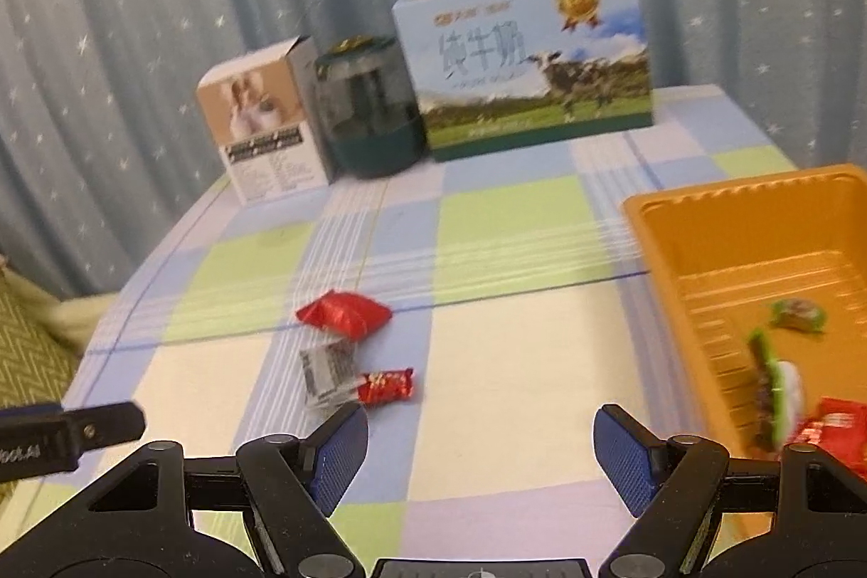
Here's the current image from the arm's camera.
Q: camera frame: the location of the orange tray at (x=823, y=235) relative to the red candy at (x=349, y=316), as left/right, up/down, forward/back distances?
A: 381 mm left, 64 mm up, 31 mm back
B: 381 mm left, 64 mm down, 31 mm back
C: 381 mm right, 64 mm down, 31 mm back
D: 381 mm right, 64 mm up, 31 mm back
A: D
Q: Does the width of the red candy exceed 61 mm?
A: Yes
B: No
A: B
